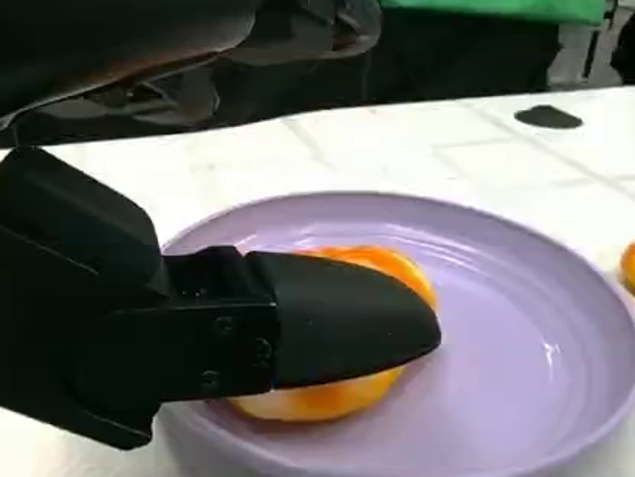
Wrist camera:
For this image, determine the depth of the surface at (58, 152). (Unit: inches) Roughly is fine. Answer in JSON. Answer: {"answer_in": 18}
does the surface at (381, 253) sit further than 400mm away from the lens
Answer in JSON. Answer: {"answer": false}
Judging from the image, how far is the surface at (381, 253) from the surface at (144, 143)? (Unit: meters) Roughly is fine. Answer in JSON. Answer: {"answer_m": 0.30}
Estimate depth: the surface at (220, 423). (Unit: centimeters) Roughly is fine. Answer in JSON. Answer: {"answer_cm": 22}
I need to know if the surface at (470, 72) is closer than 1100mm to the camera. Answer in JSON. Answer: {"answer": true}
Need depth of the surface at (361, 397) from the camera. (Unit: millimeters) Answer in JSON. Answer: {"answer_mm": 220}
